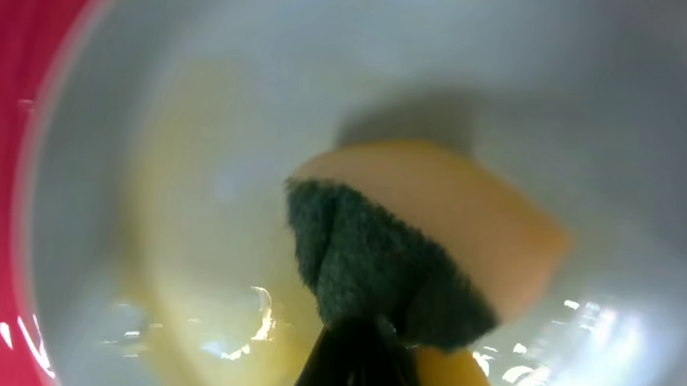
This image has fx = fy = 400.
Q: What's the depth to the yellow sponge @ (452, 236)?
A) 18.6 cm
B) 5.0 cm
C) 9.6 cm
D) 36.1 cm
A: C
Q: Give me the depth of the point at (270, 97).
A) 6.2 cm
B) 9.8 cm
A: B
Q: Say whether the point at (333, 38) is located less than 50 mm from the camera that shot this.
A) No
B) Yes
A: A
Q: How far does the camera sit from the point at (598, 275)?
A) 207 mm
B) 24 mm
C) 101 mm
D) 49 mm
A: C
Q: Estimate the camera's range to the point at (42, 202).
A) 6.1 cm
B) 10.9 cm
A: B
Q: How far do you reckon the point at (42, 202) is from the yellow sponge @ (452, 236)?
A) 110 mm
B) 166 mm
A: A
